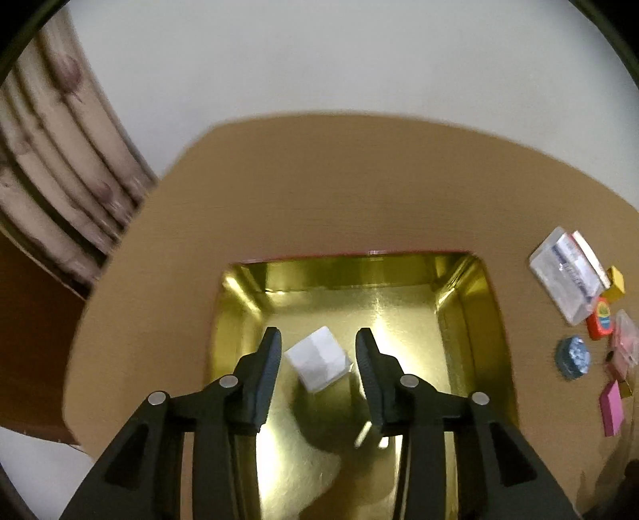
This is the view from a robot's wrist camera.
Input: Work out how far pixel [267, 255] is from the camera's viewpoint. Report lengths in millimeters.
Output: 216 millimeters.
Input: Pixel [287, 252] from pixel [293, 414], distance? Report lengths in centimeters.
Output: 13.4 centimeters.
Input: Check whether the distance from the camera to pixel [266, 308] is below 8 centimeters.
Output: Nope.
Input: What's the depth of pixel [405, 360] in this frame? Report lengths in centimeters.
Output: 15.4 centimeters.
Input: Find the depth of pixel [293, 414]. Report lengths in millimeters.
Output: 145 millimeters.
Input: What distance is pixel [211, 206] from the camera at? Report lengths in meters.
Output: 0.264 meters.
